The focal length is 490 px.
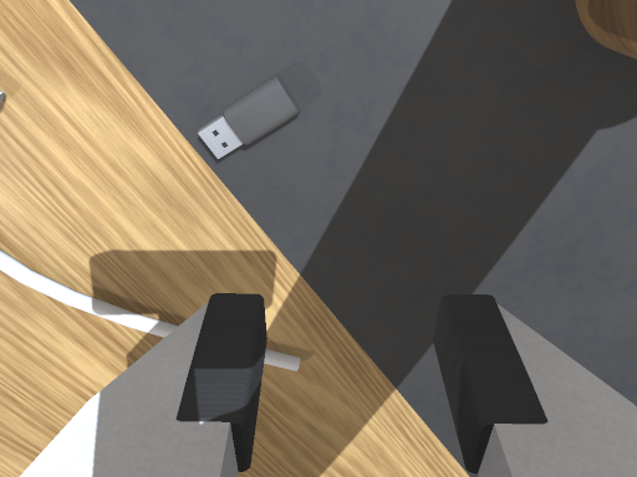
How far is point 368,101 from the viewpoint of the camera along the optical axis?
176mm

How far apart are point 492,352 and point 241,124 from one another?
0.120m

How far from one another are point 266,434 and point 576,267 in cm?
18.4

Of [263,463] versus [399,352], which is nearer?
[399,352]

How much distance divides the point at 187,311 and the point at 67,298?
51 mm

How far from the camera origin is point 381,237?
0.679 ft

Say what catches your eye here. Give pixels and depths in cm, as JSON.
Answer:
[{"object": "USB stick", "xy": [250, 117], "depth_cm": 17.0}]

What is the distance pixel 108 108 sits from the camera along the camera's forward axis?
0.176m

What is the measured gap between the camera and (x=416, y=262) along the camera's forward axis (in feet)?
0.703

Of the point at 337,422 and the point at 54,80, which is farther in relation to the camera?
the point at 337,422

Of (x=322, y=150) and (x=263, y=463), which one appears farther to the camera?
(x=263, y=463)

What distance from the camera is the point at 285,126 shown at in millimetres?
180

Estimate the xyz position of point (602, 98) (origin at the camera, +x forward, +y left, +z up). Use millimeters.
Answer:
(177, -103, 51)

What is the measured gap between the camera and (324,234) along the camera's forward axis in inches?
8.09

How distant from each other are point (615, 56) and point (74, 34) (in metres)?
0.184

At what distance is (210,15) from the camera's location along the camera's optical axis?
160mm

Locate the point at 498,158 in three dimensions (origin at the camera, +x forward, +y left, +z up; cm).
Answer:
(18.8, -7.0, 3.1)

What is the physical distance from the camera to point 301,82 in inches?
6.77
